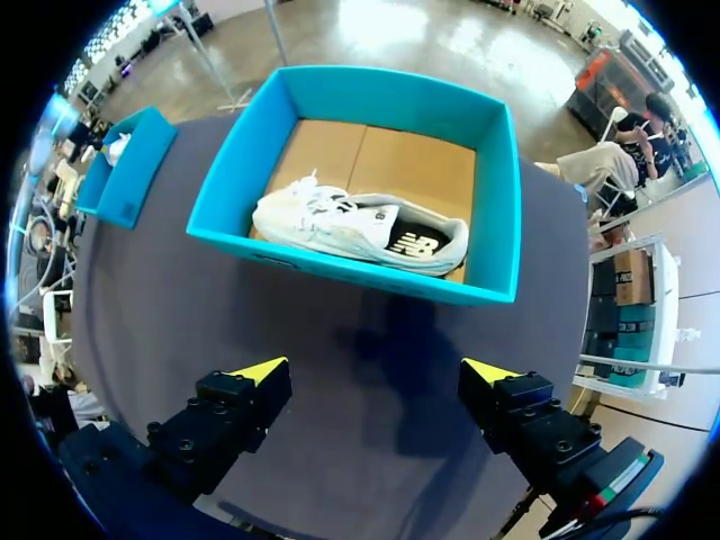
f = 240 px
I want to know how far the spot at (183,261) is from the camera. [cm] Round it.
35 centimetres

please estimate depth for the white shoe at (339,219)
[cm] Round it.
25 centimetres

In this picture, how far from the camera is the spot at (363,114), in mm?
351 millimetres

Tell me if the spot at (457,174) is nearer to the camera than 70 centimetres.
Yes

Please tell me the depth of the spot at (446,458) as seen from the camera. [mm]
309 millimetres

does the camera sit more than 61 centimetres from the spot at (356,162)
No

